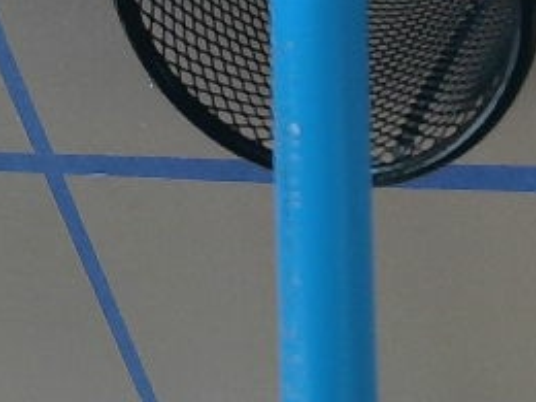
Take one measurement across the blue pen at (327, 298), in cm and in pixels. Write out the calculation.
Physical size ~ 1.4 cm
Endpoints: (279, 300), (374, 297)
Size in pixels = sqrt((374 - 279)**2 + (300 - 297)**2) = 95 px
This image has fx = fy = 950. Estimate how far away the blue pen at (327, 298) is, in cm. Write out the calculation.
Depth = focal length * physical size / size in pixels = 950 * 1.4 / 95 = 14.0 cm
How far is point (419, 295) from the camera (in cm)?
35.9
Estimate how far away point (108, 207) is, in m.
0.41
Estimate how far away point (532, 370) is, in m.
0.36
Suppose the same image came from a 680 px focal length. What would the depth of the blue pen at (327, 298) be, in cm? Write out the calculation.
Depth = focal length * physical size / size in pixels = 680 * 1.4 / 95 = 10.0 cm
